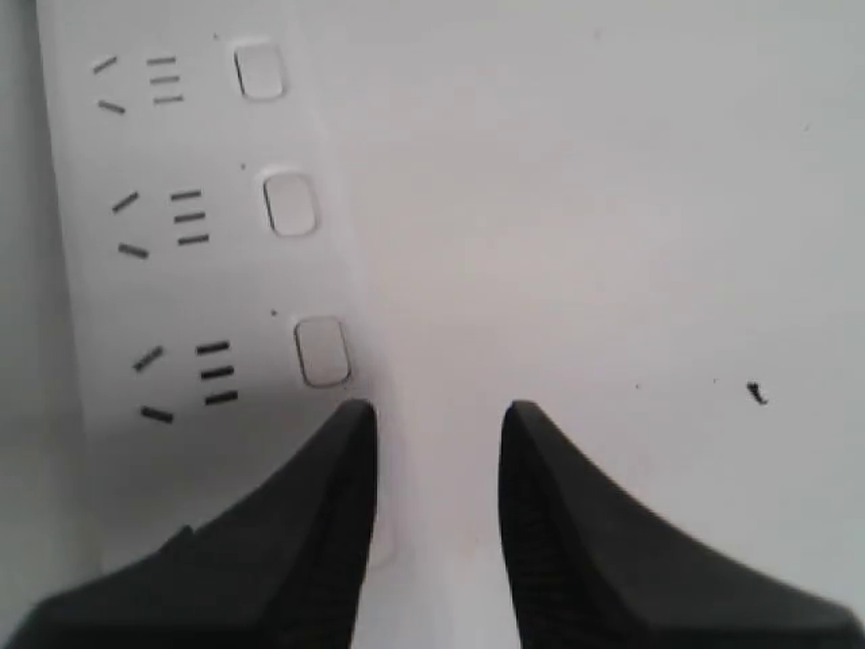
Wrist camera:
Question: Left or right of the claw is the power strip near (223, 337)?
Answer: Left.

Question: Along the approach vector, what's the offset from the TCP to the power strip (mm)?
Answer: ~54 mm.

